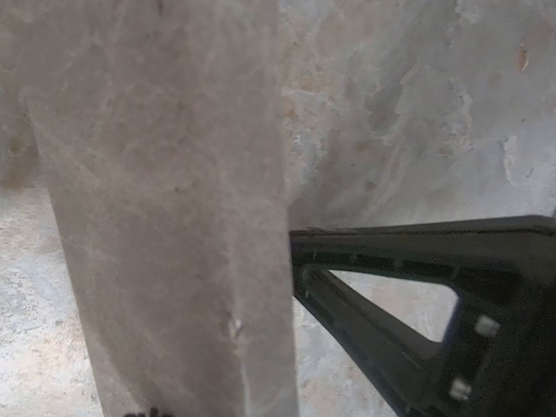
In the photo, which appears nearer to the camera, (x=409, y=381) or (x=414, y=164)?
(x=409, y=381)

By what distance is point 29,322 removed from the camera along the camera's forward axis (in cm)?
11.7

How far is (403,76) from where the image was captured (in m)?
0.175

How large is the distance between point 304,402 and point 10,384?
137mm

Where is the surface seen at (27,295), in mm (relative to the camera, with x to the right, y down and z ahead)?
(-84, 29, 115)

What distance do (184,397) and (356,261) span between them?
0.081 metres

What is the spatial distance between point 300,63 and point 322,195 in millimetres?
50

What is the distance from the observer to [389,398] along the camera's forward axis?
138 mm

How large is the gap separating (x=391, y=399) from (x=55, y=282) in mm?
114

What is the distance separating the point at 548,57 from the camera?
0.702 ft

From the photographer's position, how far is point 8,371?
0.118 metres

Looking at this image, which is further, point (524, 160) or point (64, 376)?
point (524, 160)

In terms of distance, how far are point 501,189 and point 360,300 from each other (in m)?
0.110

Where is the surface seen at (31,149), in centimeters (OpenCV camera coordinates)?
(-7.7, -1.8, 10.6)

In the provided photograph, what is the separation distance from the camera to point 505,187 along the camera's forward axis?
228mm

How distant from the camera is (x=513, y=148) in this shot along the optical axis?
0.222m

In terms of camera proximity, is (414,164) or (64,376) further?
(414,164)

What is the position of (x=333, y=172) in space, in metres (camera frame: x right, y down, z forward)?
(0.019, -0.013, 0.170)

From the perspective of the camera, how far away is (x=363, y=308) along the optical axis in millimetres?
148

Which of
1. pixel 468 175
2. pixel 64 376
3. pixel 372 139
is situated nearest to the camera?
pixel 64 376

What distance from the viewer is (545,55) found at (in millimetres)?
213

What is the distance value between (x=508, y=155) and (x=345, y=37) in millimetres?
108

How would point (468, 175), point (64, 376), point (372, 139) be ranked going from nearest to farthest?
point (64, 376) < point (372, 139) < point (468, 175)
